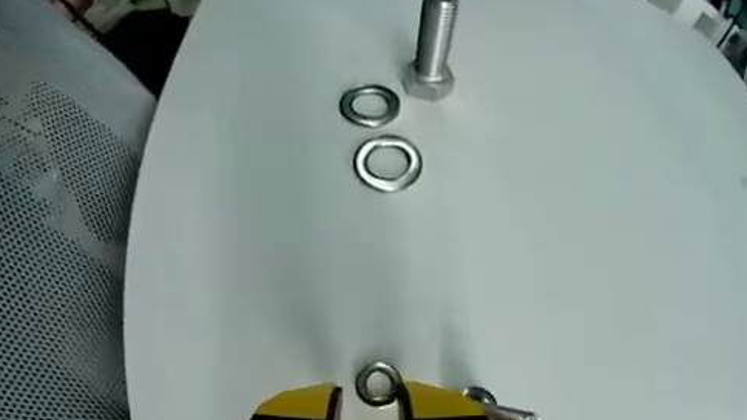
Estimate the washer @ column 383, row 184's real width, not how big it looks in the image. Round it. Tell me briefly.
roughly 0.04 m
